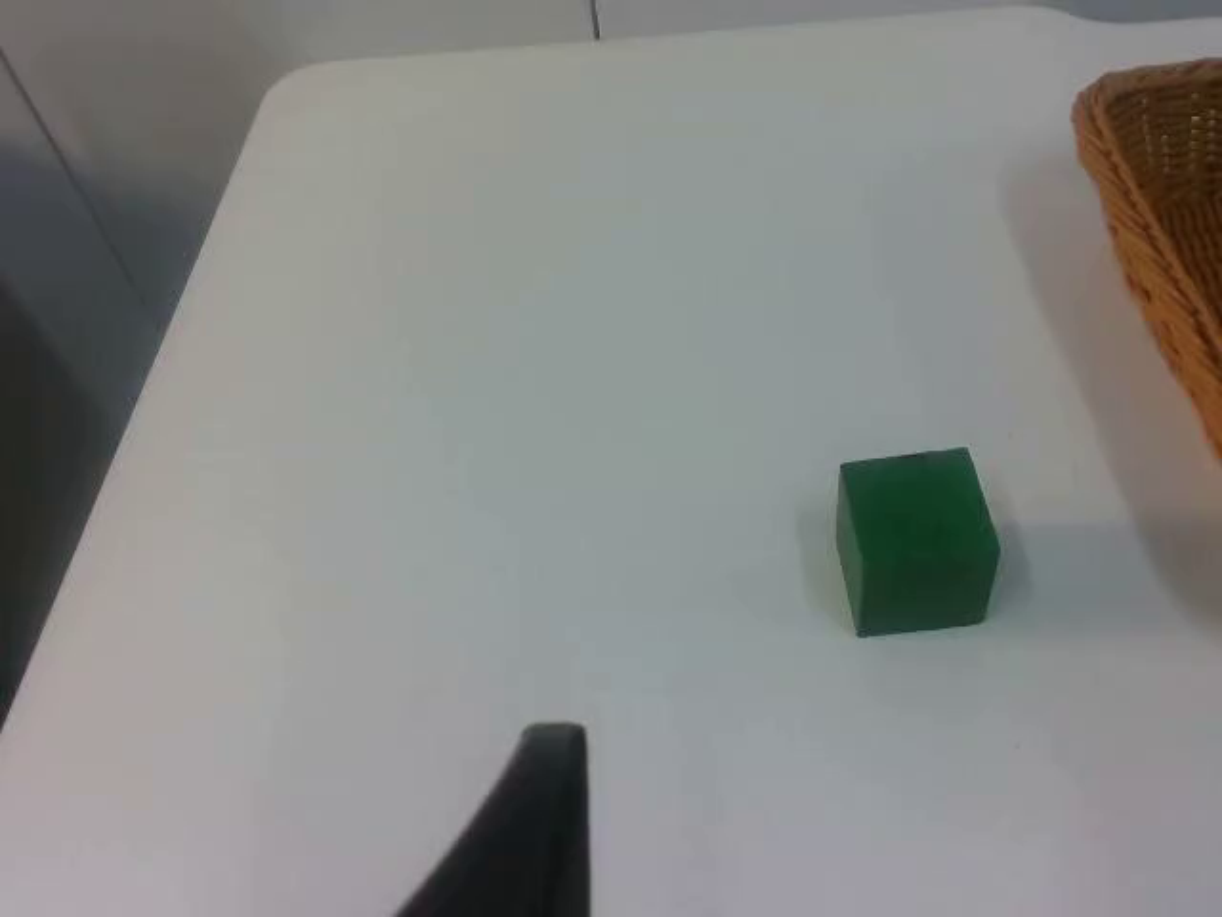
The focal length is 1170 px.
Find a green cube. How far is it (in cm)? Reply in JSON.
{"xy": [919, 549], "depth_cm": 41.7}
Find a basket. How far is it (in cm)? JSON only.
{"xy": [1148, 123], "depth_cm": 55.4}
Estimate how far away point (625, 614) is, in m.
0.471
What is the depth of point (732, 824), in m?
0.411
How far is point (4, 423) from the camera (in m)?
0.966
